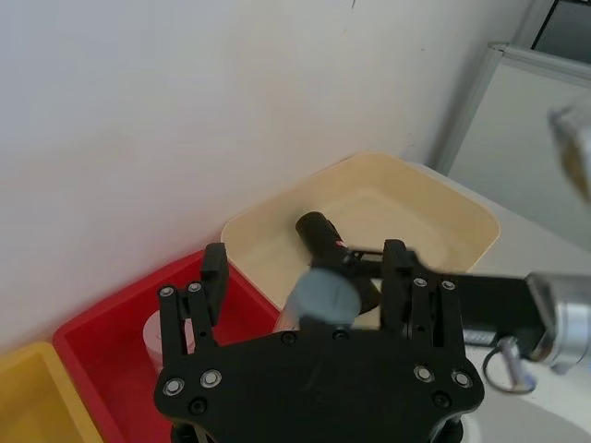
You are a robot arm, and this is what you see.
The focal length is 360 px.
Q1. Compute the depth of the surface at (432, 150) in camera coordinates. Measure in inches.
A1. 33.9 inches or so.

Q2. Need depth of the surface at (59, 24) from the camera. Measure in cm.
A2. Roughly 22.7 centimetres from the viewpoint.

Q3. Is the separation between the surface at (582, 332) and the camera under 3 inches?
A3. nope

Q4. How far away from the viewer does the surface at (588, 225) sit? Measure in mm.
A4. 744 millimetres.

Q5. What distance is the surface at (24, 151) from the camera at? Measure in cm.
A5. I'd say 24.9 centimetres.

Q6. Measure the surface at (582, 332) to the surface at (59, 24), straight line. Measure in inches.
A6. Roughly 14.4 inches.

